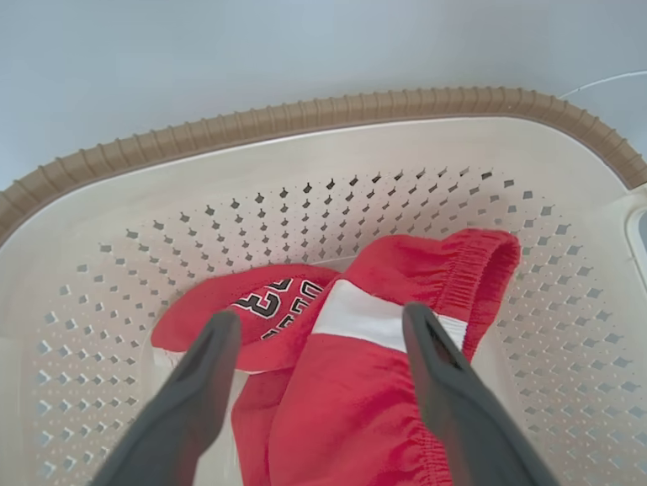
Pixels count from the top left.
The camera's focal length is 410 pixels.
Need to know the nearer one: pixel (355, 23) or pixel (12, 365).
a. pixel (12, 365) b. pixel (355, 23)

b

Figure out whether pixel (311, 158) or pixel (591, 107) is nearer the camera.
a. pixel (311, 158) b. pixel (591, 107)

a

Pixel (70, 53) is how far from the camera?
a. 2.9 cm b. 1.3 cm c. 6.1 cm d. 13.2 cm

d

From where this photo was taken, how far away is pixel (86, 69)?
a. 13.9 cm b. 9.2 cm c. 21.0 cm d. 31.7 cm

a

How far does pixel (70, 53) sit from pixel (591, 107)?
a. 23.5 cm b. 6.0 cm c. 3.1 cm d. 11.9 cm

a

